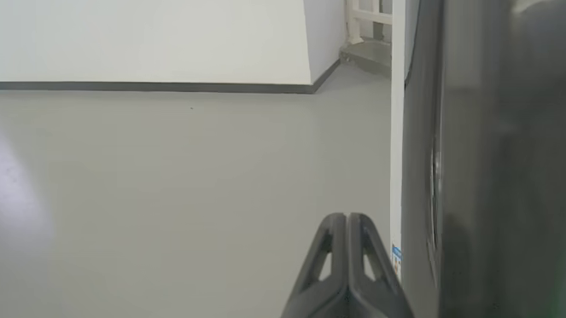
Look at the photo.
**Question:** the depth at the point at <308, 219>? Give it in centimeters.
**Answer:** About 105.6 cm from the camera.

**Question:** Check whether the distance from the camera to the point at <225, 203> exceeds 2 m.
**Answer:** no

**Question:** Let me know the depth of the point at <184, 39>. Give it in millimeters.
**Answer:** 1998 mm, roughly.

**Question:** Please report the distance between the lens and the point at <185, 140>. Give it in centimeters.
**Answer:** About 162.1 cm.

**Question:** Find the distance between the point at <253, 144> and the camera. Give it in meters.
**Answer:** 1.543 m or so.

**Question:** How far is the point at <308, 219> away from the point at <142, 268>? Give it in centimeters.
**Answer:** The distance is about 40.0 cm.

